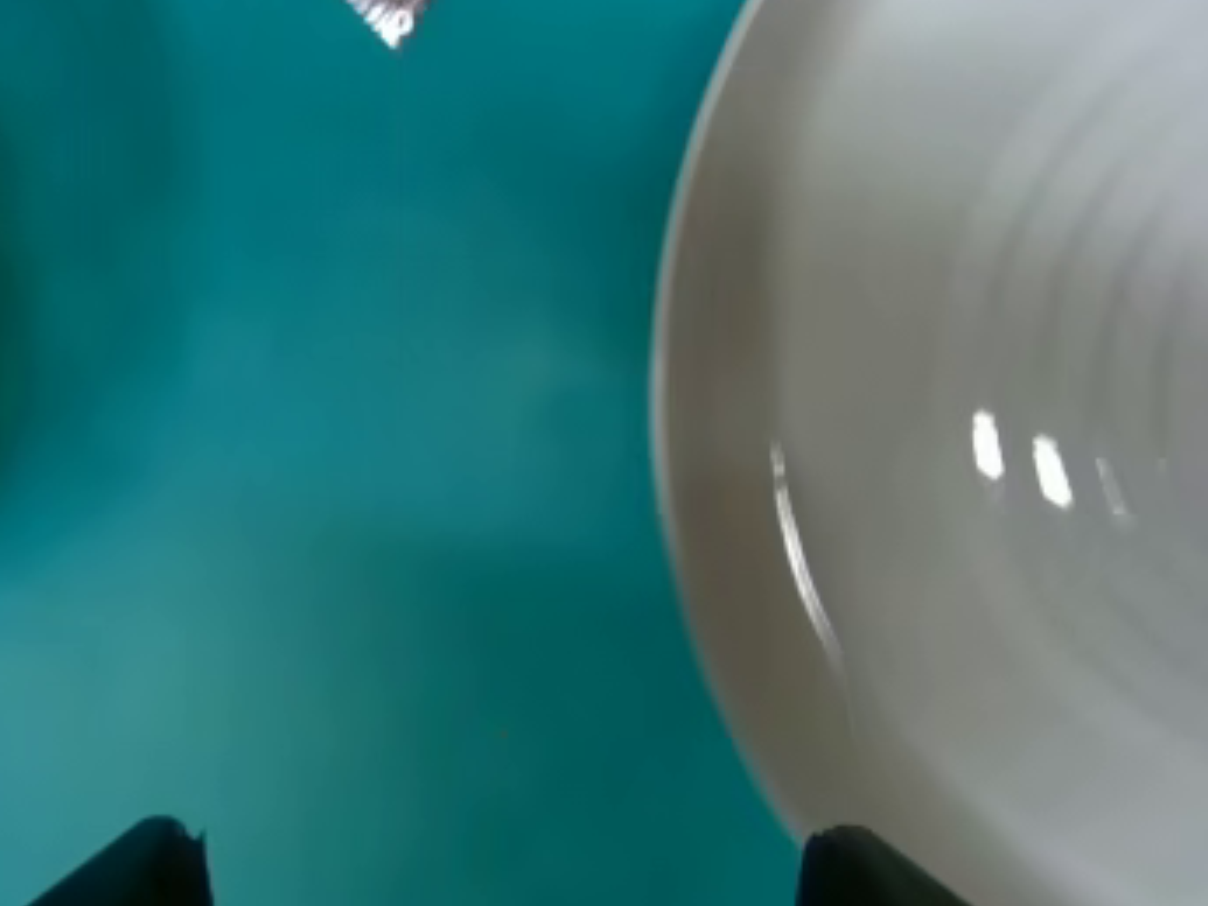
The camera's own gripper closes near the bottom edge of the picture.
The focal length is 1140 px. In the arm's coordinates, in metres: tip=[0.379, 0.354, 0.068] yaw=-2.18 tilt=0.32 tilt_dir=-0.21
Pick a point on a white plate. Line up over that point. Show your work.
White plate: at (1143, 320)
Going straight down, the gripper lands at: (561, 647)
Offset right in the picture: about 0.074 m
Offset up in the picture: about 0.048 m
Picture right, in the arm's axes = (cos(yaw), sin(yaw)) = (cos(-2.18), sin(-2.18)) = (-0.572, -0.820)
Picture up, in the arm's axes = (-sin(yaw), cos(yaw)) = (0.820, -0.572)
Move = offset right * picture right + offset up * picture up = 0.074 * (-0.572, -0.820) + 0.048 * (0.820, -0.572) = (-0.003, -0.088) m
Target = tip + move = (0.379, 0.354) + (-0.003, -0.088) = (0.376, 0.266) m
Distance to move = sqrt((-0.003)^2 + (-0.088)^2) = 0.088 m
Lined up to begin with (within 0.02 m)? 0.088 >= 0.02, so no
